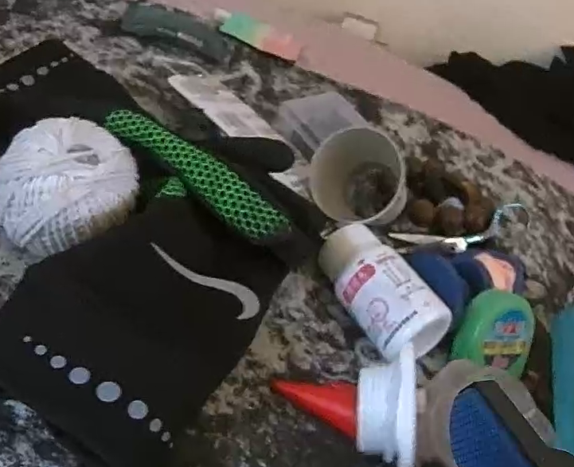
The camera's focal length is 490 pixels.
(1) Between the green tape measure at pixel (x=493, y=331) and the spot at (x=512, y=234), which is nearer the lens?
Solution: the green tape measure at pixel (x=493, y=331)
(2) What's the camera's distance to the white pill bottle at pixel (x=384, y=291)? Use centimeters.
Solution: approximately 27.1 centimeters
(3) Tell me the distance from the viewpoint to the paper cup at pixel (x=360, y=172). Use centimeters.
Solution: approximately 33.0 centimeters
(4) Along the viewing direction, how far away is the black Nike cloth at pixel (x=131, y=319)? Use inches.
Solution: approximately 7.8 inches
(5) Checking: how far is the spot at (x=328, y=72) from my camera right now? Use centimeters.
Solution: approximately 47.2 centimeters
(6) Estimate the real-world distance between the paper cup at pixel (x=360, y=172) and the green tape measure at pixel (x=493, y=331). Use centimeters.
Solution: approximately 12.5 centimeters
